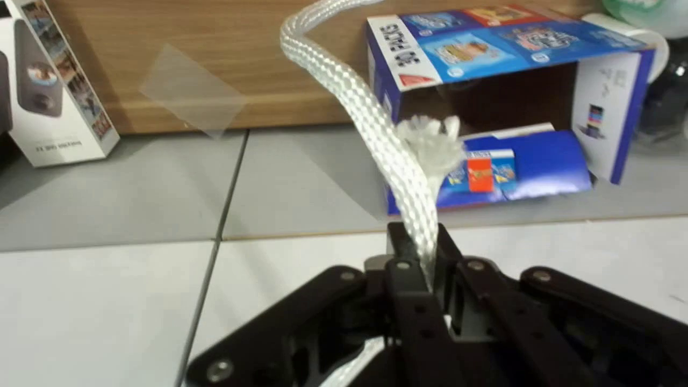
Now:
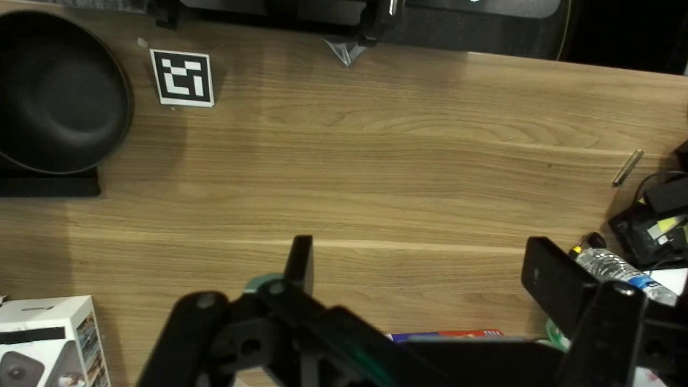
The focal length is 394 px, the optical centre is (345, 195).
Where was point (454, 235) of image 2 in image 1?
out of view
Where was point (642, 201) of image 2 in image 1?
out of view
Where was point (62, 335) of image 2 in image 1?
[7, 13]
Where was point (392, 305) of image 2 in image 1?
out of view
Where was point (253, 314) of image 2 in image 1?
on the gripper
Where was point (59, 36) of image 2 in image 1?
out of view
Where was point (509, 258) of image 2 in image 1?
out of view
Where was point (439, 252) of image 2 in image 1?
out of view
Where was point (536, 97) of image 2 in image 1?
out of view
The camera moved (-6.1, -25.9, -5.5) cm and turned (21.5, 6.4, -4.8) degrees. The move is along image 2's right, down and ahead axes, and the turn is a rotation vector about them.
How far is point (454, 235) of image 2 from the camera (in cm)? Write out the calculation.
Same point in image 1: out of view, so can't triangulate
Depth by eye ≈ 61.6 cm
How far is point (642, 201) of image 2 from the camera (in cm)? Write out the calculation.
Same point in image 1: out of view, so can't triangulate
Depth by eye ≈ 61.7 cm
